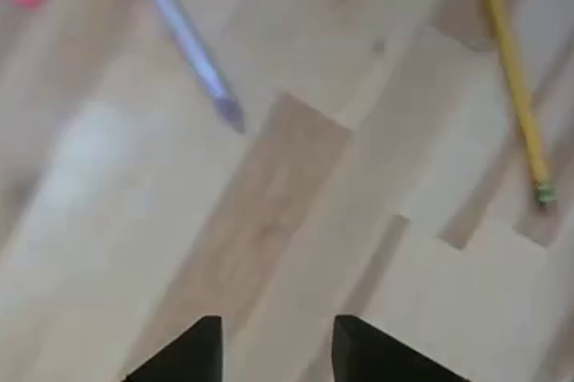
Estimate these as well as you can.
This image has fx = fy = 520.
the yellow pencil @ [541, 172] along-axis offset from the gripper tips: 20.1 centimeters.
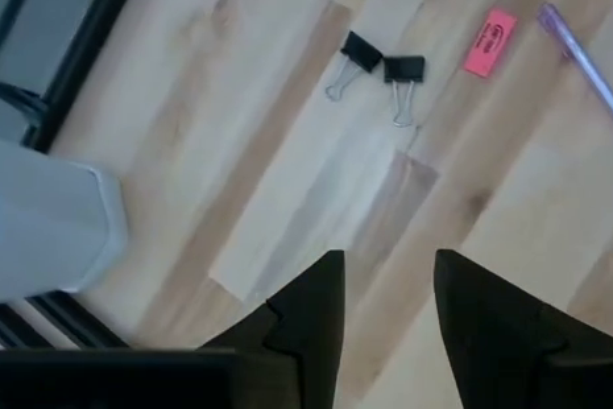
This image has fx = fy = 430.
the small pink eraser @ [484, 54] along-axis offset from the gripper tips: 26.0 centimeters.
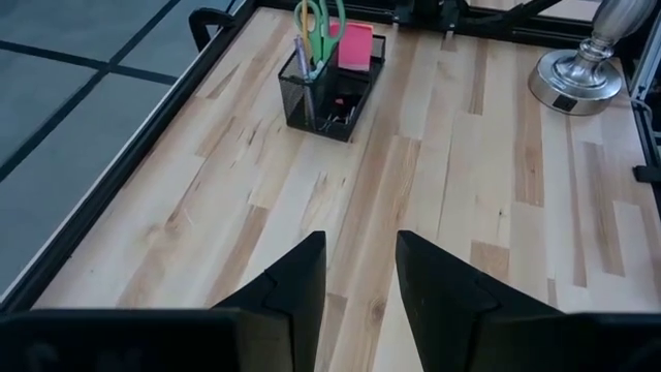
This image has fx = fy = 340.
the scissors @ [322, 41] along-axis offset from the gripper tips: 42.8 centimeters.
